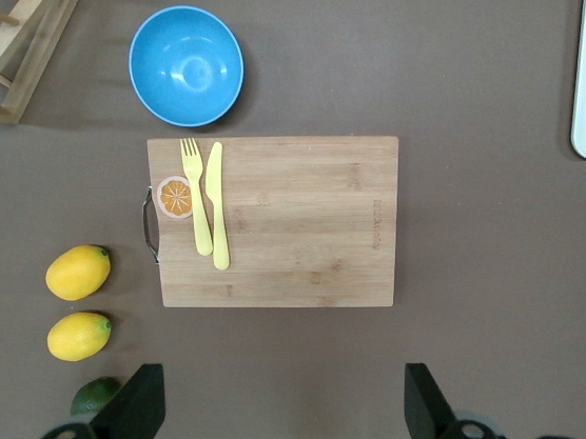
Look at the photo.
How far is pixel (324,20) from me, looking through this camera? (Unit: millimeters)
Roughly 510 millimeters.

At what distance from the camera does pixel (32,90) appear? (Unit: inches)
Roughly 21.5 inches.

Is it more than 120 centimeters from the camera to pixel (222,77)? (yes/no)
No.

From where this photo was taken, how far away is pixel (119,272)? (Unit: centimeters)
Roughly 59.9 centimeters.

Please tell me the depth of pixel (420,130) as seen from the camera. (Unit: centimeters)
Roughly 53.1 centimeters.

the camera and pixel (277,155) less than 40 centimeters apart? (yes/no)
No.

